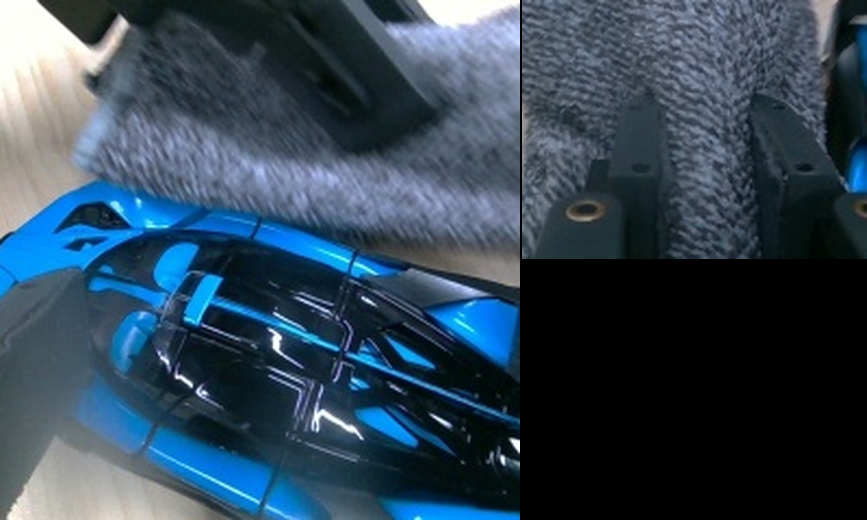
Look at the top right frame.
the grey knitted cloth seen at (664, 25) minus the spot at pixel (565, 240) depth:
2.6 cm
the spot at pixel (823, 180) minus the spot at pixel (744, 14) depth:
-2.0 cm
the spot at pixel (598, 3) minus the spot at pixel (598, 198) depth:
2.4 cm
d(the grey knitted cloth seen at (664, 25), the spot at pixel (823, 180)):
3.9 cm
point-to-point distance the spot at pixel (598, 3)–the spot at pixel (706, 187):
4.2 cm
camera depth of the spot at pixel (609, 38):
9.0 cm
